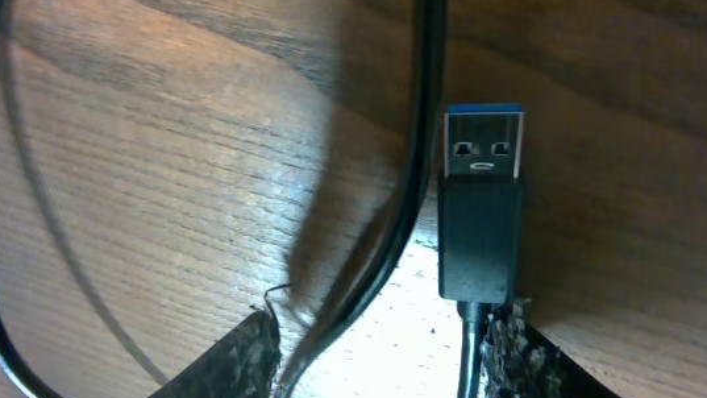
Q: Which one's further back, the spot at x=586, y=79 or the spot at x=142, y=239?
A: the spot at x=142, y=239
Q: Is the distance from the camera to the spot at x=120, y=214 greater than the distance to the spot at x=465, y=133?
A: yes
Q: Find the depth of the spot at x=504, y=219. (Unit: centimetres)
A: roughly 7.4 cm
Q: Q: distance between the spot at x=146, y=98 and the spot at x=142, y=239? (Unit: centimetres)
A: roughly 3.8 cm
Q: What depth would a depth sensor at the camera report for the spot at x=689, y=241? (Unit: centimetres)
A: roughly 7.7 cm
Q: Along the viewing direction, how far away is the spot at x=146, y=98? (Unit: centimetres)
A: roughly 9.5 cm
